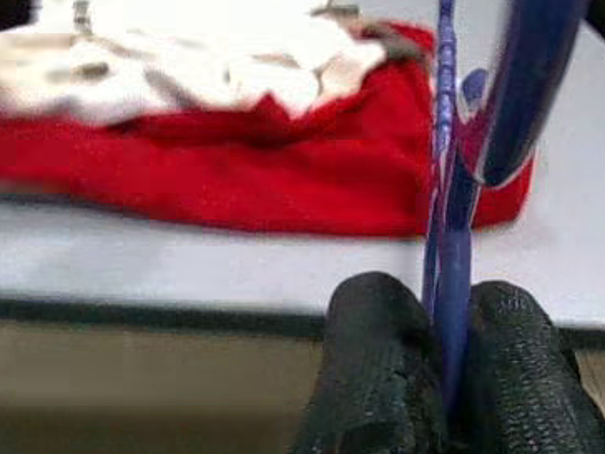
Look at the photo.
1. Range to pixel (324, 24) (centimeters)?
47.5 centimeters
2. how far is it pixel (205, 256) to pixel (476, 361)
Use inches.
8.5 inches
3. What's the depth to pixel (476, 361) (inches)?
2.8 inches
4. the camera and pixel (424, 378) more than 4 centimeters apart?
yes
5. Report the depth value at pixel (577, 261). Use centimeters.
30.7 centimeters
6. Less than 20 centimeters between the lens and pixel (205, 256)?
no
